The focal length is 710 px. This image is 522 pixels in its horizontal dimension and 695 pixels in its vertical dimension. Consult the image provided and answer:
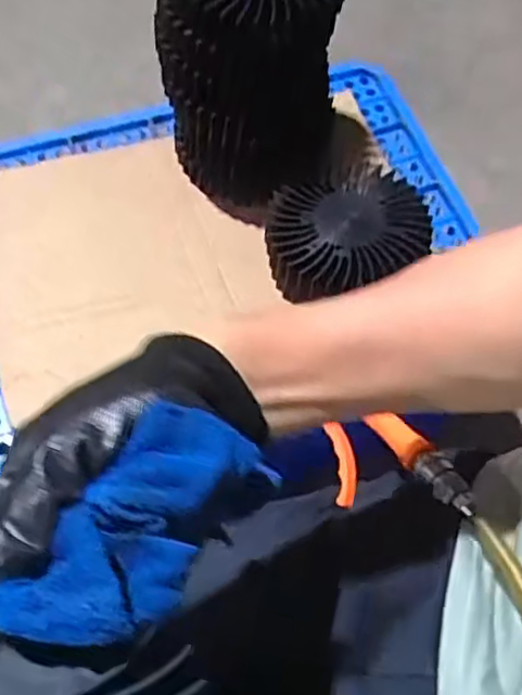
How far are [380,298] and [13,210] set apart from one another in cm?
52.4

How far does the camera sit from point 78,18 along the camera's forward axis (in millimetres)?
1298

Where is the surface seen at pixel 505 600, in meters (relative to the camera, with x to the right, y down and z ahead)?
(0.148, 0.153, 0.418)

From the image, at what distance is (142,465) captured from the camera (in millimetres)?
263

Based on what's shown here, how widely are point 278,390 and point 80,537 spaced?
0.372ft

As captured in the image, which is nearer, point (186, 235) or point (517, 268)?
point (517, 268)

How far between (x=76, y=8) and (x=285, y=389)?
1180mm

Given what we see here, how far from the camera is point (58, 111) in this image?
120.0 centimetres

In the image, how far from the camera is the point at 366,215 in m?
0.703

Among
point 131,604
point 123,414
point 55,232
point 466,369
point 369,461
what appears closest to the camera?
point 131,604

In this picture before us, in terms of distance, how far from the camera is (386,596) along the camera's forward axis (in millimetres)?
424

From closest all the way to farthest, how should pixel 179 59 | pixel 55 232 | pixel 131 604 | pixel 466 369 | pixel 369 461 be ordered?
pixel 131 604 < pixel 466 369 < pixel 369 461 < pixel 179 59 < pixel 55 232

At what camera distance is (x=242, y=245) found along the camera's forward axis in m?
0.750

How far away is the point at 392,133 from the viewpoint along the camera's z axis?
2.724 ft

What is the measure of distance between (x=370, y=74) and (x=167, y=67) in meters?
0.289

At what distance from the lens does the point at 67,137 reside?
796 mm

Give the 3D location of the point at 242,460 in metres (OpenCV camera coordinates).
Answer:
(-0.008, 0.047, 0.288)

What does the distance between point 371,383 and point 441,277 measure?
66 millimetres

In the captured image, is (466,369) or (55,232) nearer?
(466,369)

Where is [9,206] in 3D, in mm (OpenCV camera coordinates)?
(-262, -144, 749)

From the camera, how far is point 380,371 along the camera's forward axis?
13.13 inches

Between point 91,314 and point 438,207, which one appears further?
point 438,207

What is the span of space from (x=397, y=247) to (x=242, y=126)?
18.5 cm
